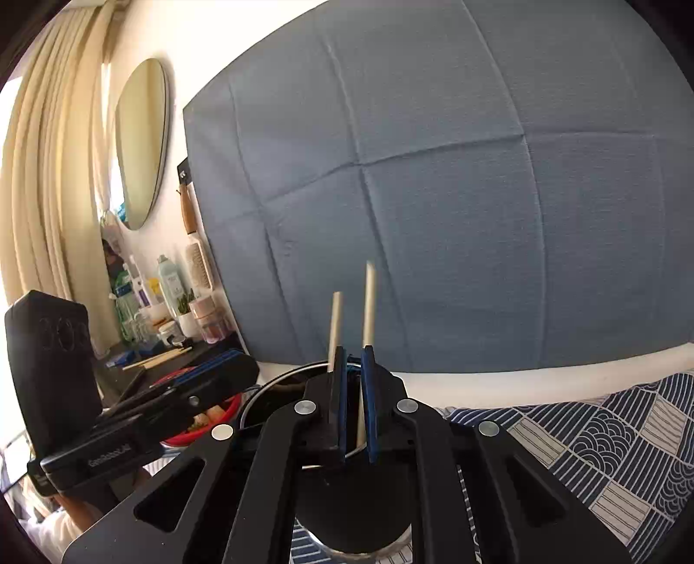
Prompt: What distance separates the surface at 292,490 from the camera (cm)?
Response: 5.0 cm

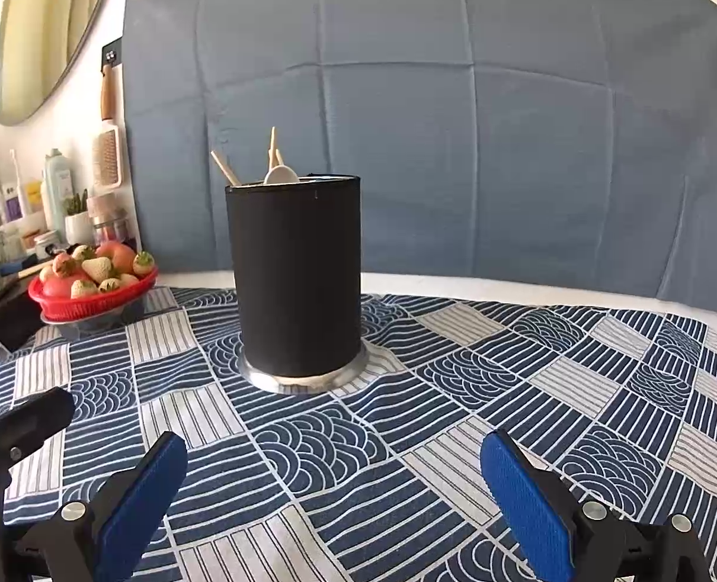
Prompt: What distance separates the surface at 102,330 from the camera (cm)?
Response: 34.2 cm

